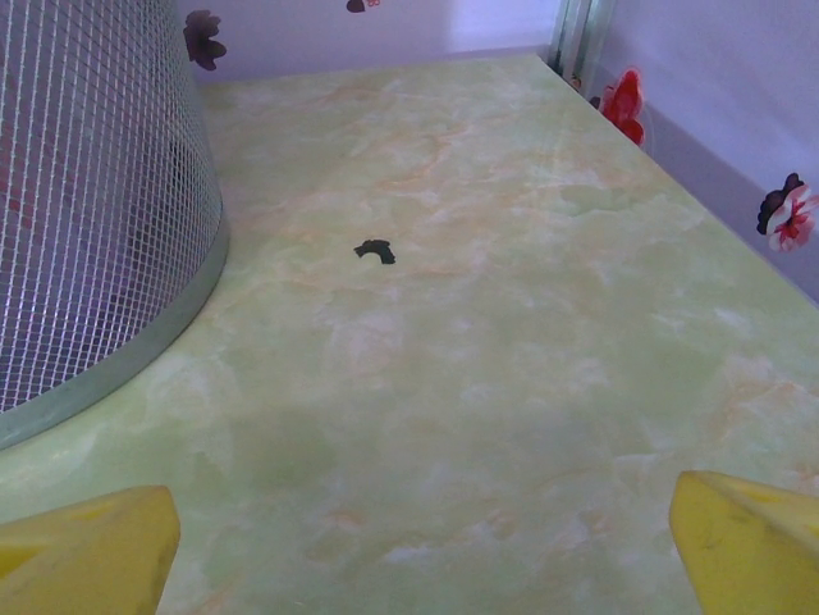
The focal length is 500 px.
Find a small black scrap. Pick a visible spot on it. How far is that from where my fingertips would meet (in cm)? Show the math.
Where the fingertips would meet: at (422, 503), depth ≈ 9.3 cm
Small black scrap: at (375, 247), depth ≈ 24.9 cm
Forward = object depth - fingertip depth = 24.9 - 9.3 = 15.6 cm
Right of the fingertips ≈ -2.0 cm
Down from the fingertips ≈ -6.7 cm
Total distance = sqrt(forward^2 + right^2 + down^2) = sqrt(15.6^2 + (-2.0)^2 + (-6.7)^2) = 17.1 cm
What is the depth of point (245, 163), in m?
0.300
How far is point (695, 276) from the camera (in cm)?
24.0
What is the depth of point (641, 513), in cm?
16.2
